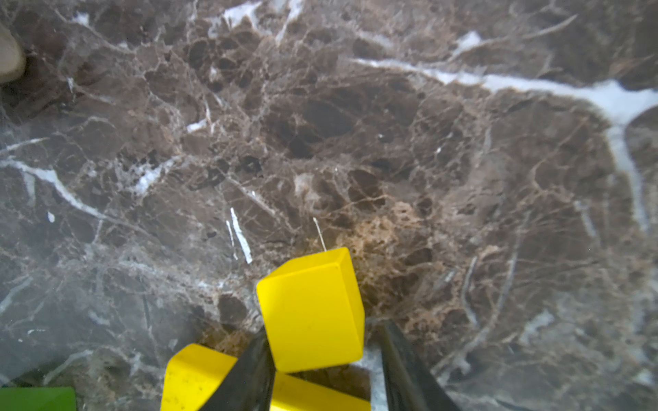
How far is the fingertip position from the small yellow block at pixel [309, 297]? 3.1 cm
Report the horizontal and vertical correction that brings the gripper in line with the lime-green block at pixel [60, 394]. left by 14.5 cm; down by 5.4 cm
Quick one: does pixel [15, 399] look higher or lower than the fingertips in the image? lower
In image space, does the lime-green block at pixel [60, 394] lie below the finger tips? yes
